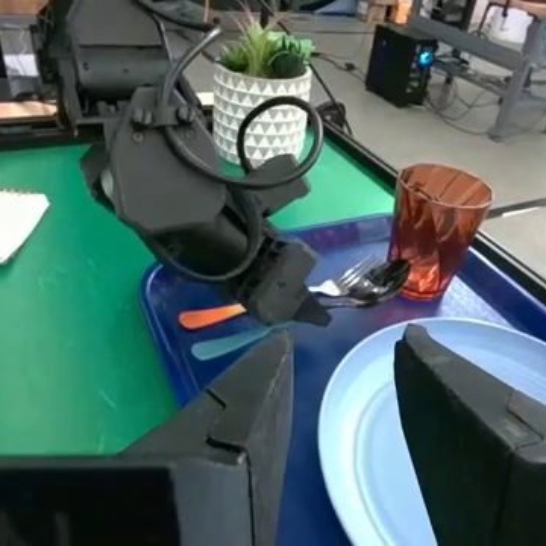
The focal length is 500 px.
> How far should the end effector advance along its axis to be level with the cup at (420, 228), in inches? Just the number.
13.4
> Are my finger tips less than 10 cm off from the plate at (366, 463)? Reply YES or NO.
NO
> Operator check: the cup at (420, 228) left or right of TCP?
right
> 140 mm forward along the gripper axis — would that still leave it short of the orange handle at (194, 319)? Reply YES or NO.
YES
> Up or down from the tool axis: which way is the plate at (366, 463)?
down
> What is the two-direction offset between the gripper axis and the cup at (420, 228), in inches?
right by 3.6 and down by 2.7
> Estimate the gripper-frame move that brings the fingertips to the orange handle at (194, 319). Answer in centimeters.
left by 11.1, down by 13.7 and forward by 29.3
